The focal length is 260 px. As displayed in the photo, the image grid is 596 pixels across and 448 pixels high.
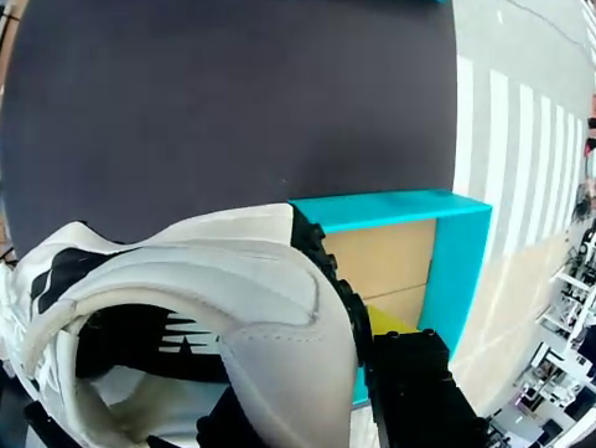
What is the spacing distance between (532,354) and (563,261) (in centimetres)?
243.3

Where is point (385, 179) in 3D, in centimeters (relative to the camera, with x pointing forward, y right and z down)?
(42.8, 15.1, -7.7)

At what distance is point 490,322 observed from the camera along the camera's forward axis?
82.16 inches

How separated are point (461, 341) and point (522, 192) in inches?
61.55

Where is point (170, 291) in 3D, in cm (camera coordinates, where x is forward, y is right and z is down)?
(7.5, -4.2, 2.1)

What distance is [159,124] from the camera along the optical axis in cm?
32.7

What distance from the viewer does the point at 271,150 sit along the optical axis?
1.233ft

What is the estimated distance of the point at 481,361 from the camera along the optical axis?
2.375 m

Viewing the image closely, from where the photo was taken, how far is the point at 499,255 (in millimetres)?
1771

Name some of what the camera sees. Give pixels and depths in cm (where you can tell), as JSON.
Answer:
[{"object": "sneaker", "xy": [242, 303]}, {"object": "shoebox", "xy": [451, 266], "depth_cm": 43.9}]

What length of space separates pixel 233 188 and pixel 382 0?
0.412m

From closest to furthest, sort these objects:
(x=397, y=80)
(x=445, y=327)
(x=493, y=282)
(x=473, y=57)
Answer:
(x=397, y=80) < (x=445, y=327) < (x=473, y=57) < (x=493, y=282)

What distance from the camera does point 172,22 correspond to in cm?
27.6

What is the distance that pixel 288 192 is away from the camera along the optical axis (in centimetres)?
40.2

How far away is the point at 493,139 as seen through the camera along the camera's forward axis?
1381 millimetres

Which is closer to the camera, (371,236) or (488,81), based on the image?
(371,236)

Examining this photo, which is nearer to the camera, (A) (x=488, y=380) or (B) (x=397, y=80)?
(B) (x=397, y=80)

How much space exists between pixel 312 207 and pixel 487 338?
3.099 metres
